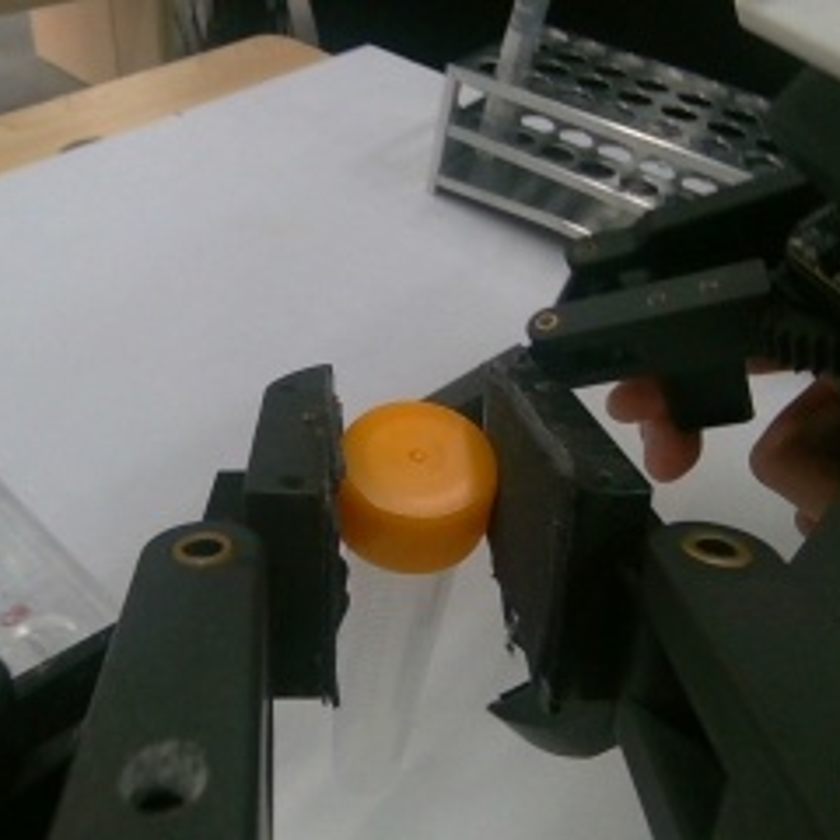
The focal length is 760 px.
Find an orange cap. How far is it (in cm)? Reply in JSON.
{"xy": [418, 491], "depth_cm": 9.5}
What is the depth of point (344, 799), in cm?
20.7
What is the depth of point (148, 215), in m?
0.399
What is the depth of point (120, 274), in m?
0.360
